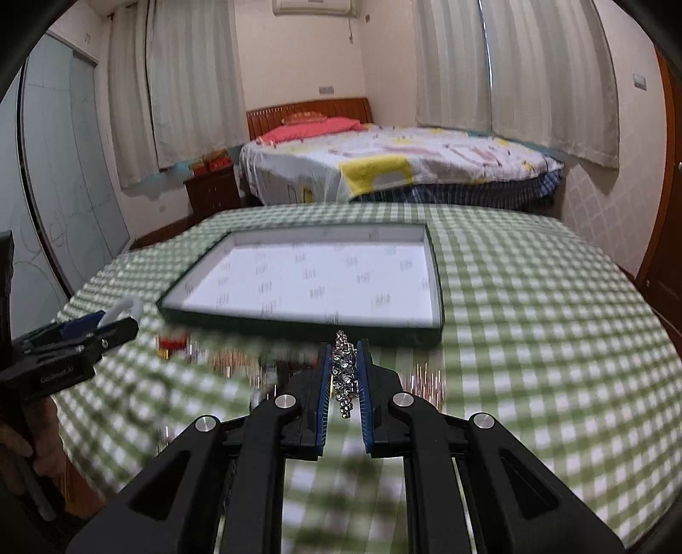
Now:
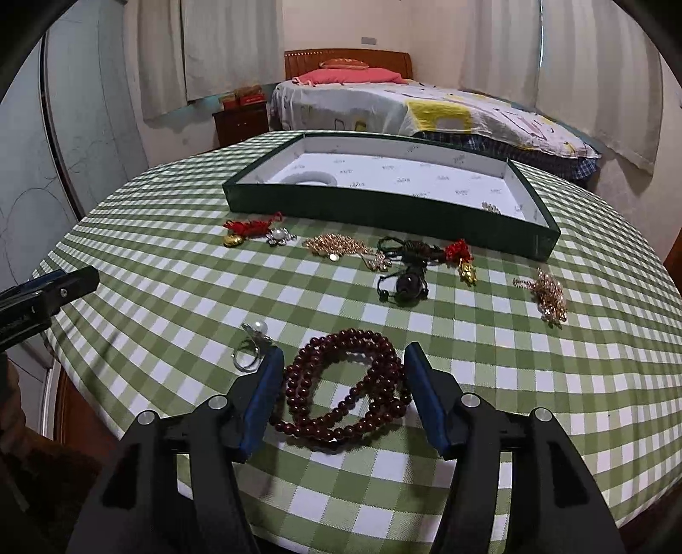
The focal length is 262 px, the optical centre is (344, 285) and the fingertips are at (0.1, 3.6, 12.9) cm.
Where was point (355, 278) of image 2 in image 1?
[237, 393]
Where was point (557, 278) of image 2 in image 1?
[446, 369]
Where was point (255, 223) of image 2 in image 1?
[176, 341]
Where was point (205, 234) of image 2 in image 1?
[145, 346]
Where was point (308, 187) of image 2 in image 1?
[212, 310]
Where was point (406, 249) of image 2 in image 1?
[285, 360]
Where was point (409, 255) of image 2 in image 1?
[283, 367]
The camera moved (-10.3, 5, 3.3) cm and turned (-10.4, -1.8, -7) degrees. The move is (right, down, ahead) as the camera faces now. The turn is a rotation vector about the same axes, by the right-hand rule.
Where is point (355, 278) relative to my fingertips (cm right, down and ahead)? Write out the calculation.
Same point in image 1: (237, 393)
Lens distortion: too large to triangulate
Estimated depth ≈ 18.3 cm
Right of the camera = (x − centre x) × depth ÷ focal length = (355 − 344) × 18.3 ÷ 262 = 0.8 cm
Down from the camera = (y − centre y) × depth ÷ focal length = (278 − 285) × 18.3 ÷ 262 = -0.5 cm
Offset = (right, down, depth) − fingertips = (0.8, -0.5, 18.3) − (0.1, 3.6, 12.9) = (0.7, -4.1, 5.4) cm
Would closing now pinch that exact spot? no
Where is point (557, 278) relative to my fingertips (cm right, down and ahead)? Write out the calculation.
Same point in image 1: (446, 369)
Lens distortion: too large to triangulate
Estimated depth ≈ 17.8 cm
Right of the camera ≈ 19.2 cm
Down from the camera ≈ -0.6 cm
Offset = (right, down, depth) − fingertips = (19.2, -0.6, 17.8) − (0.1, 3.6, 12.9) = (19.1, -4.2, 4.9) cm
Would closing now pinch that exact spot? no
